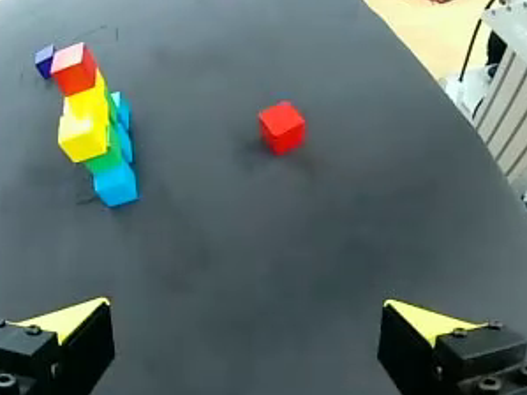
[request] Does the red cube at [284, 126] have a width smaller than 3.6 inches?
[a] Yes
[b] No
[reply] [a]
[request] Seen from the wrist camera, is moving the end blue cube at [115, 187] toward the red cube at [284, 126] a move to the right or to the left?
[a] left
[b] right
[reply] [b]
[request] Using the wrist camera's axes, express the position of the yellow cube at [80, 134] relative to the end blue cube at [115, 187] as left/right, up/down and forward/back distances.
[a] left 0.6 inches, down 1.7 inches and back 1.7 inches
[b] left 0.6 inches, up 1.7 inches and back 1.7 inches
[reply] [b]
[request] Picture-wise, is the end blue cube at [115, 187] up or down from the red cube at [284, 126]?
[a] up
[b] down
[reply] [b]
